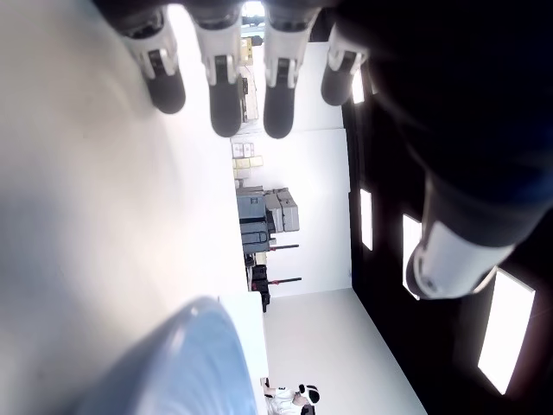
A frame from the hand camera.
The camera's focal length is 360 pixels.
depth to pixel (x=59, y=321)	5.7 cm.
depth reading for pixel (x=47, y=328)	5.2 cm.
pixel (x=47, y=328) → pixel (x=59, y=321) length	0.4 cm.
